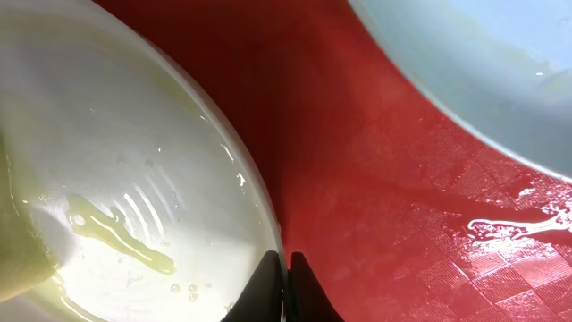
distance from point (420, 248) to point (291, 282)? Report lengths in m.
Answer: about 0.049 meters
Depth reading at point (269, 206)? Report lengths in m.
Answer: about 0.099 meters
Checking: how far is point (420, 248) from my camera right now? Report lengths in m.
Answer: about 0.096 meters
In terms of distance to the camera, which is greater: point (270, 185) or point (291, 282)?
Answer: point (270, 185)
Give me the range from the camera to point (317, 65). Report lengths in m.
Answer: about 0.082 meters
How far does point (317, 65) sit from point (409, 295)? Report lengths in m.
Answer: about 0.087 meters
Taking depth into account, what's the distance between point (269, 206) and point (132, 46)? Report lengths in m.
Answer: about 0.066 meters
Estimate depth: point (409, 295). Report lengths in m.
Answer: about 0.104 meters
